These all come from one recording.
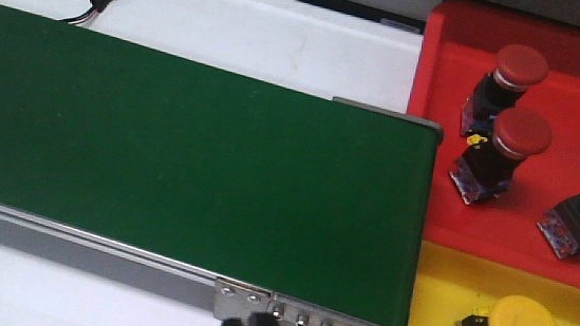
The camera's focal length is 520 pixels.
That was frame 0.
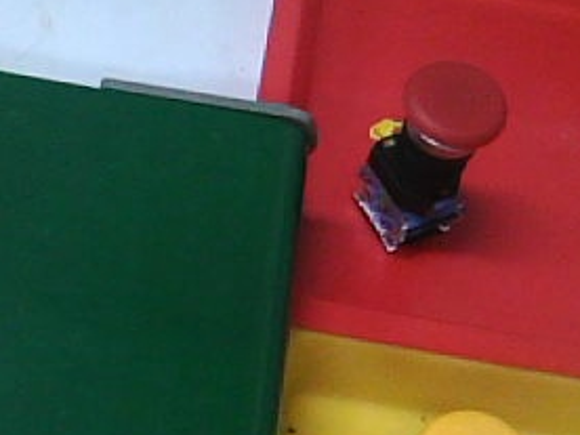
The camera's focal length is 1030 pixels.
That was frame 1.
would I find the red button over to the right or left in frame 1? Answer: right
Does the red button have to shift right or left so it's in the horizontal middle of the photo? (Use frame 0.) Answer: left
